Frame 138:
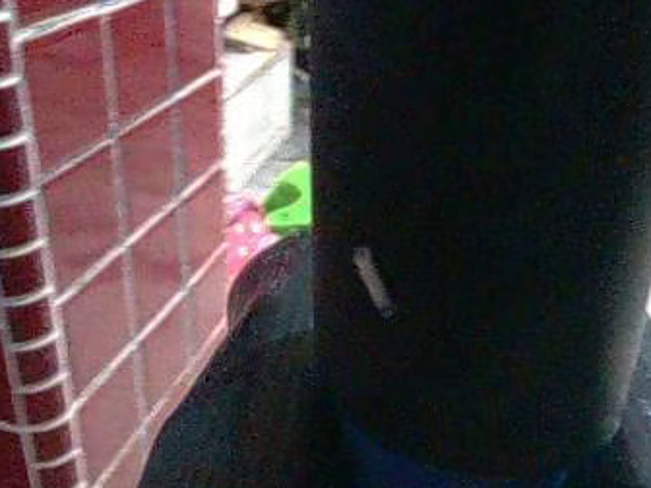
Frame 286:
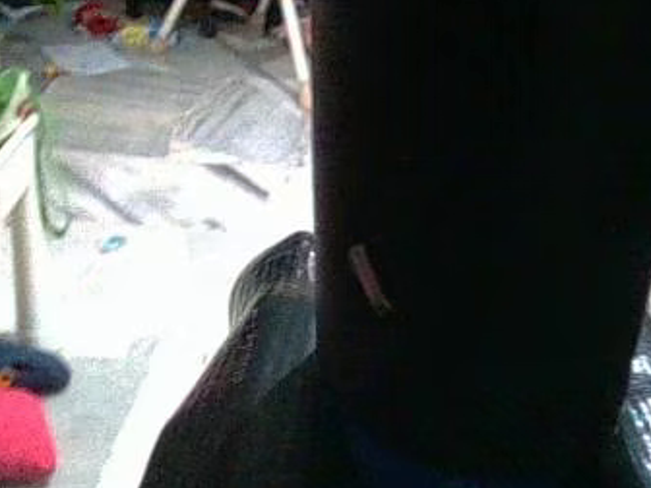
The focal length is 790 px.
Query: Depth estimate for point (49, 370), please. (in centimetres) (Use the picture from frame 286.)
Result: Point (49, 370) has a depth from the camera of 114.7 cm.
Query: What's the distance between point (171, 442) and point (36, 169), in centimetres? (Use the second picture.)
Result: The real-world distance between point (171, 442) and point (36, 169) is approximately 109.7 cm.
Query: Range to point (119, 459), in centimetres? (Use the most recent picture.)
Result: Along the camera's viewing axis, point (119, 459) is 107.4 cm out.
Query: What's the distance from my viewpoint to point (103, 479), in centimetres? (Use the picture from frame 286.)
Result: Seen from the camera, point (103, 479) lies at a depth of 104.6 cm.
